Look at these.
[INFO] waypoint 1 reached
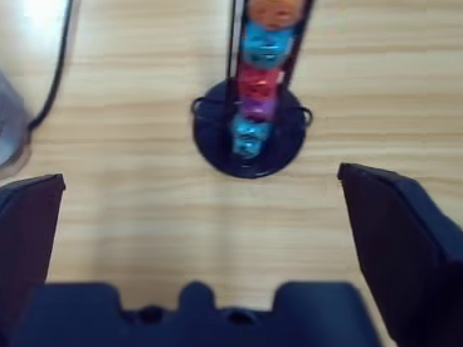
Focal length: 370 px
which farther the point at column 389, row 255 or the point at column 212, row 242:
The point at column 212, row 242
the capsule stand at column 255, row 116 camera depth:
27 cm
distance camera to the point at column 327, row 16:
43 cm
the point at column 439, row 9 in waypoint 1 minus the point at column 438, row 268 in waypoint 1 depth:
37 cm
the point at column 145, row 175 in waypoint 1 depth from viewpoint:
35 cm
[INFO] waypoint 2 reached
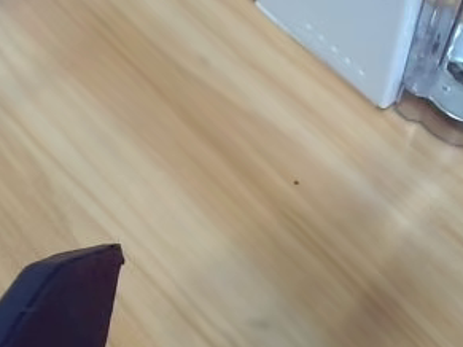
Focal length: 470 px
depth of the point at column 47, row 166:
33 cm
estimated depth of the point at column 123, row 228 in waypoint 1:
33 cm
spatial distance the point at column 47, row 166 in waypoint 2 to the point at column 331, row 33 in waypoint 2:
20 cm
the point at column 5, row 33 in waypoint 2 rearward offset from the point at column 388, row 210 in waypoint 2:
11 cm
